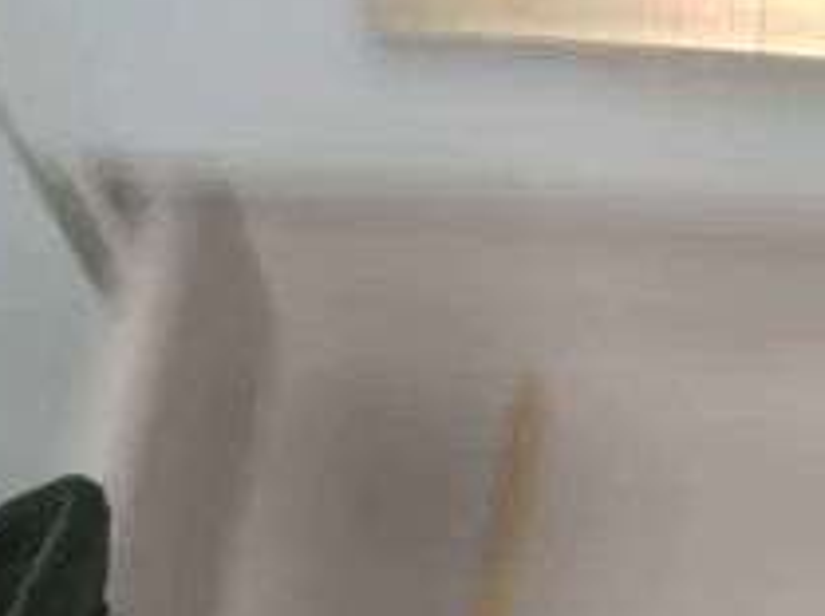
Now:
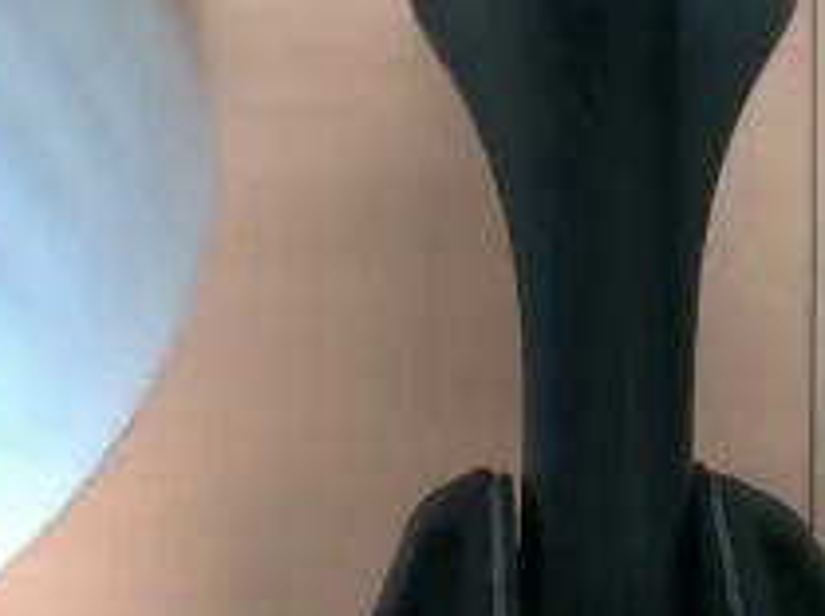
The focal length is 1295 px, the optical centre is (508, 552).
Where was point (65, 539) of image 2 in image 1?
out of view
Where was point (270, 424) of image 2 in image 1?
out of view
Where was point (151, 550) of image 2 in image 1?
out of view
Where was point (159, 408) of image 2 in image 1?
out of view
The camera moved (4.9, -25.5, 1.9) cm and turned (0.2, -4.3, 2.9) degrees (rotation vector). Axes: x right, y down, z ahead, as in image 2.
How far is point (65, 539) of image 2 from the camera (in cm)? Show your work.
In image 1: out of view, so can't triangulate
Depth by eye ≈ 19.4 cm
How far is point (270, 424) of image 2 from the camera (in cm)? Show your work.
In image 1: out of view, so can't triangulate
Depth by eye ≈ 19.6 cm
